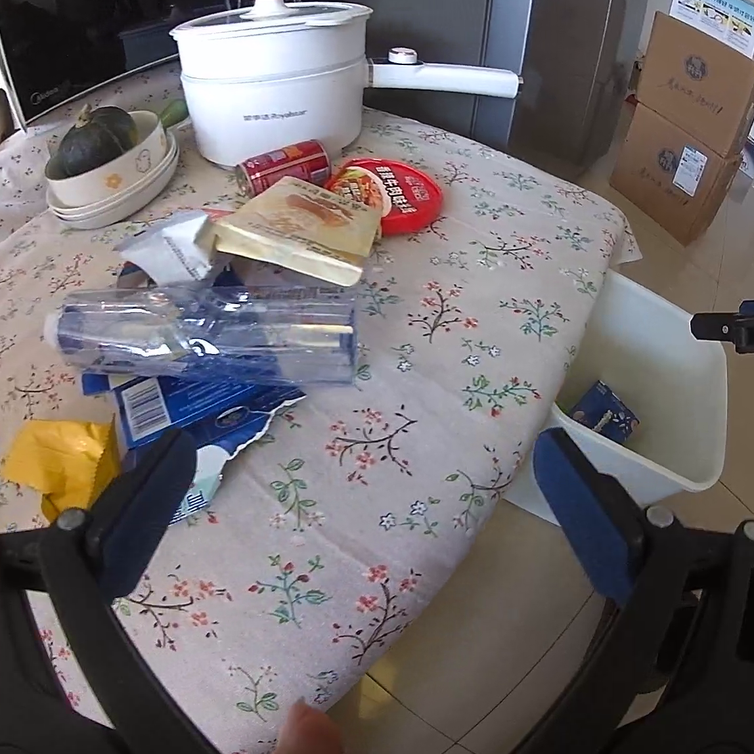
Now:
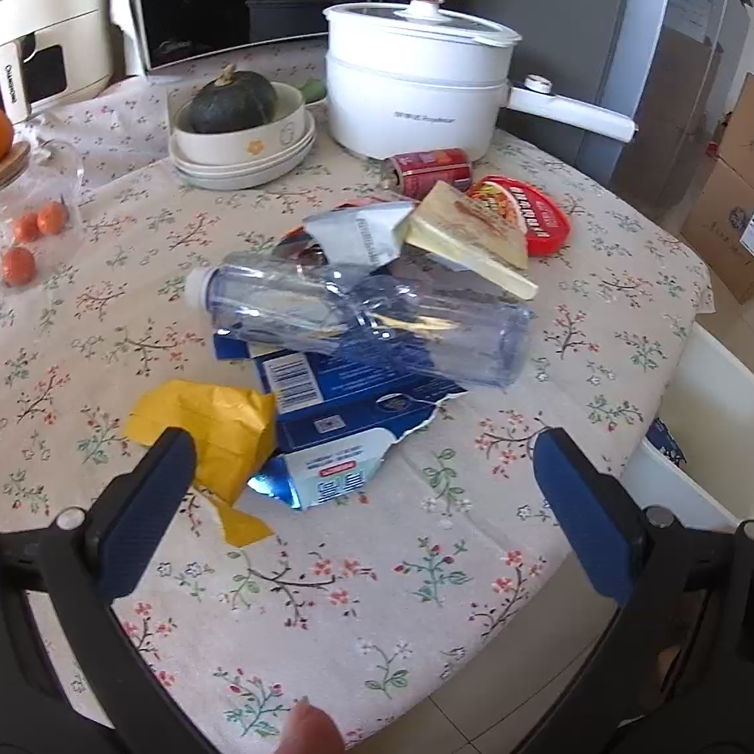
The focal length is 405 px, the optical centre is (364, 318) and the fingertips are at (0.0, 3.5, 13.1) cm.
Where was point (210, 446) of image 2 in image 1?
[67, 478]
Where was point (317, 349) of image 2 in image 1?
[167, 372]
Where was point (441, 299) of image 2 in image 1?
[260, 303]
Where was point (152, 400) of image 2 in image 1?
[18, 442]
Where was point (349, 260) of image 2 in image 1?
[173, 279]
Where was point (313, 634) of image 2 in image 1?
[182, 654]
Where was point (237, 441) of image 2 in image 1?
[85, 471]
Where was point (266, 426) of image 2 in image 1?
[102, 455]
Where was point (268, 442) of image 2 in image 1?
[107, 470]
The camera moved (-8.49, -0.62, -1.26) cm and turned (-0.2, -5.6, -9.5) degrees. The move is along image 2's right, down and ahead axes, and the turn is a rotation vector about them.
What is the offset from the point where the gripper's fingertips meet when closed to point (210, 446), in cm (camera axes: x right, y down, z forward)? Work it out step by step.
Same point in image 1: (67, 478)
Lens distortion: too large to triangulate
Estimated depth ≈ 20.8 cm
Right of the camera ≈ -8.6 cm
Down from the camera ≈ 7.2 cm
From the fingertips = (right, down, depth) − fingertips = (-8.6, 7.2, 20.8) − (0.0, 3.5, 13.1) = (-8.6, 3.7, 7.7) cm
Between the fingers? no
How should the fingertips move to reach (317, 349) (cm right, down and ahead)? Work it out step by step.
Same point in image 1: (167, 372)
Lens distortion: too large to triangulate
Estimated depth ≈ 26.5 cm
Right of the camera = (x − centre x) × depth / focal length = (317 − 364) × 26.5 / 405 = -3.1 cm
Down from the camera = (y − centre y) × depth / focal length = (349 − 318) × 26.5 / 405 = 2.0 cm
From the fingertips = (right, down, depth) − fingertips = (-3.1, 2.0, 26.5) − (0.0, 3.5, 13.1) = (-3.1, -1.5, 13.4) cm
Between the fingers? no
